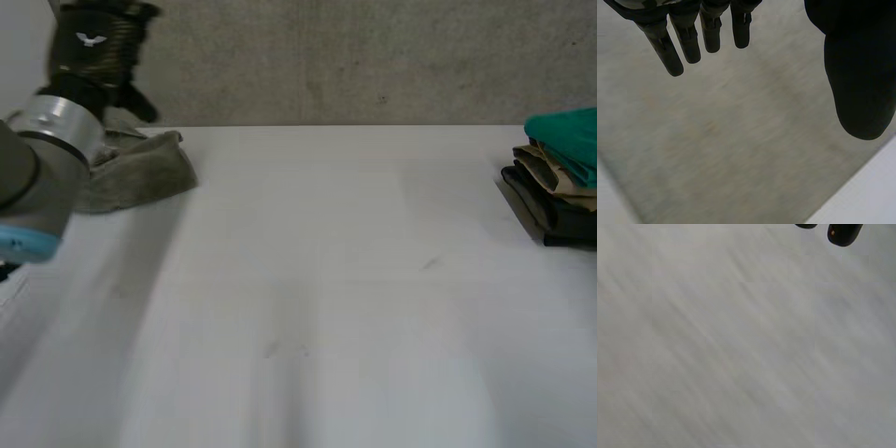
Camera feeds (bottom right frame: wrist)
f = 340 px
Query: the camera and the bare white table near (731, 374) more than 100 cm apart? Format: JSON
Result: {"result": false}
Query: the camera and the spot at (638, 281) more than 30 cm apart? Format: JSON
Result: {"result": true}
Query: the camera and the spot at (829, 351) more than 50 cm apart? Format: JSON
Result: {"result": true}
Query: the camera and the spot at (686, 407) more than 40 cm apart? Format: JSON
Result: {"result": true}
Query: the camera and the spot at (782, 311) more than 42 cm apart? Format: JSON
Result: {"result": true}
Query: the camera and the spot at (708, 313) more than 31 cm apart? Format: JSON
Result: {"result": true}
